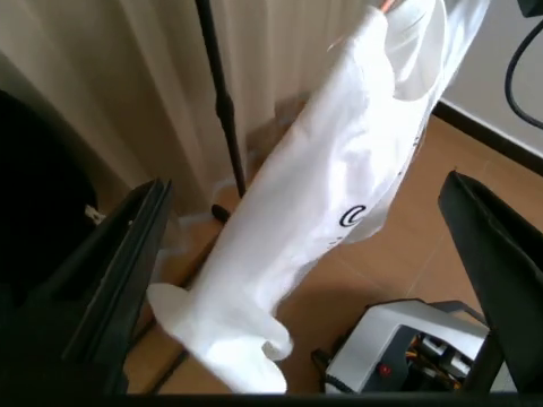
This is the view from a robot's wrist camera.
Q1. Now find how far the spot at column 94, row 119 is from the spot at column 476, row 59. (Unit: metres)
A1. About 1.30 meters.

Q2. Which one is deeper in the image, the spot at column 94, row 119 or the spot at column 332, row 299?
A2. The spot at column 332, row 299.

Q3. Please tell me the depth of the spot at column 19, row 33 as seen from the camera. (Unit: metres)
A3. About 0.50 meters.

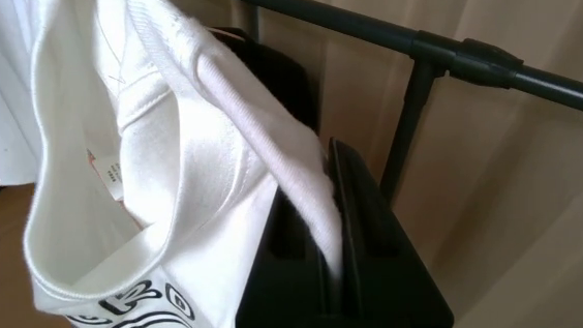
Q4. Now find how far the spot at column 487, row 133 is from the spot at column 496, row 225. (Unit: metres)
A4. About 0.17 meters.

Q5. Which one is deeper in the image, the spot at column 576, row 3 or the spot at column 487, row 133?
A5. The spot at column 487, row 133.

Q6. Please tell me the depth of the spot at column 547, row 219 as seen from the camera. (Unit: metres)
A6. About 0.47 meters.

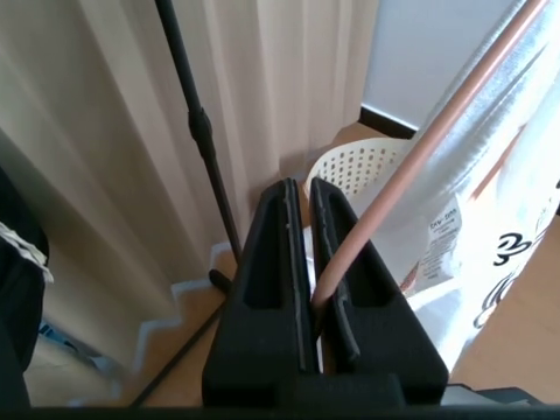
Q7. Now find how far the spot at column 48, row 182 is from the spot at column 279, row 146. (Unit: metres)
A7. About 0.70 meters.

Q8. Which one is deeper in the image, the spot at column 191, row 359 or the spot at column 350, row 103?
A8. The spot at column 350, row 103.

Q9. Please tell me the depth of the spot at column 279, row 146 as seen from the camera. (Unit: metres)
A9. About 1.18 meters.

